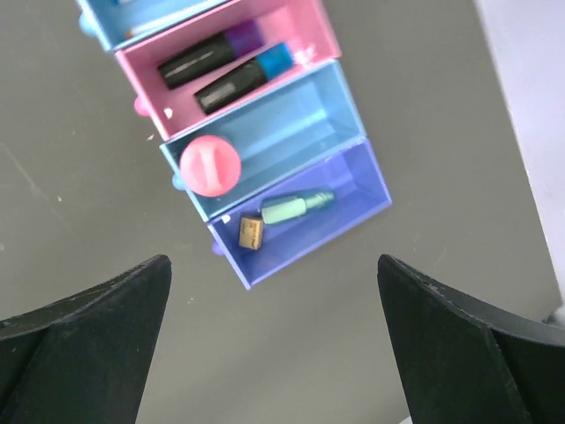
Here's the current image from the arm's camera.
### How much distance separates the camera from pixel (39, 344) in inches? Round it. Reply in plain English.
Close to 3in.

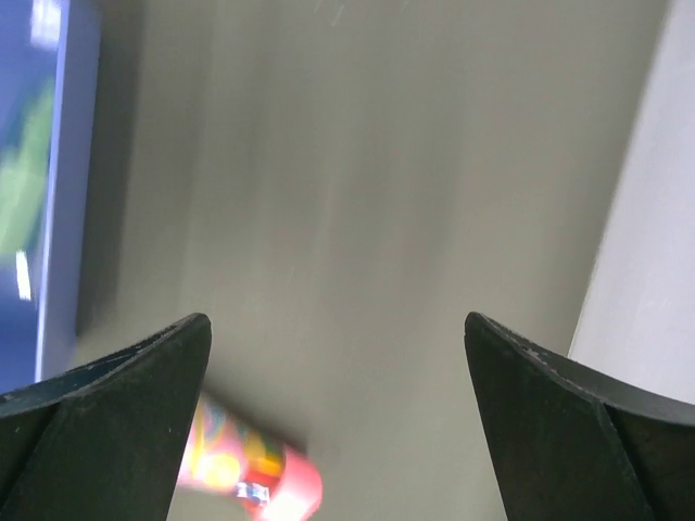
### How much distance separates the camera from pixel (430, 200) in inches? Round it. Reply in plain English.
Close to 11in.

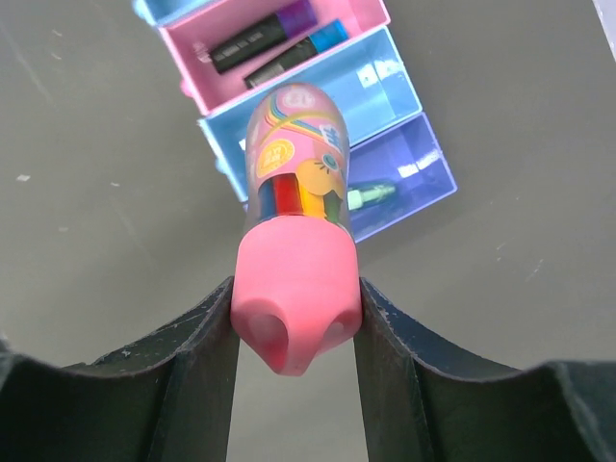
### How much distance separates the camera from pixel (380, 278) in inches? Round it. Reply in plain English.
Close to 16in.

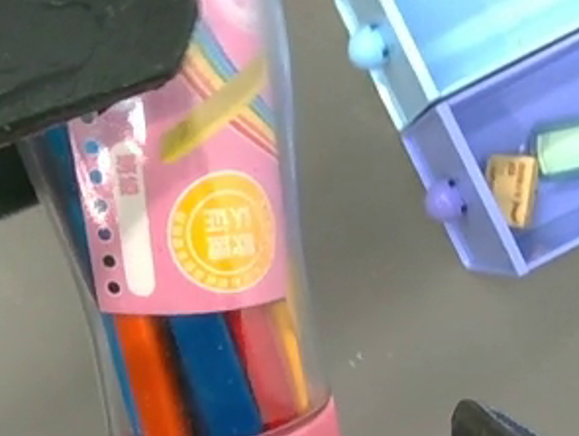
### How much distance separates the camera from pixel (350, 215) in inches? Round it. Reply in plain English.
Close to 15in.

